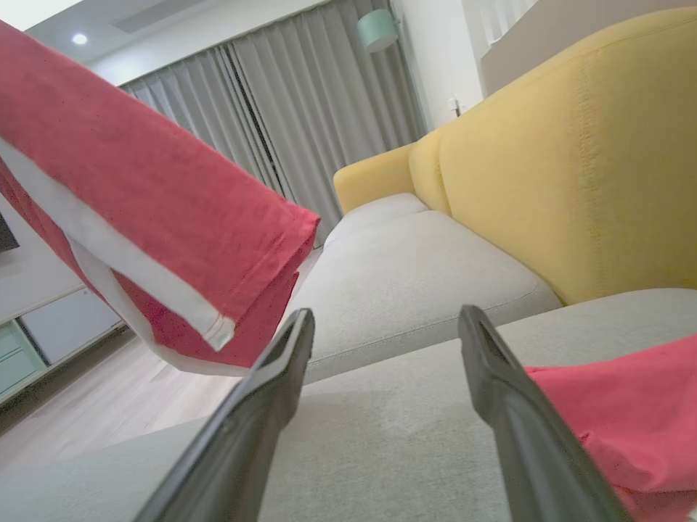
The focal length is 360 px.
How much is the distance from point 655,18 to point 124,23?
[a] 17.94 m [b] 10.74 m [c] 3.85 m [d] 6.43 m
[c] 3.85 m
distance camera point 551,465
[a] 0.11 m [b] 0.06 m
[b] 0.06 m
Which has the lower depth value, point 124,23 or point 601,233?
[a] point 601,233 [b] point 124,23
[a] point 601,233
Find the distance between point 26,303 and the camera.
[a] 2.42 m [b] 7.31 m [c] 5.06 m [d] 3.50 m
[a] 2.42 m
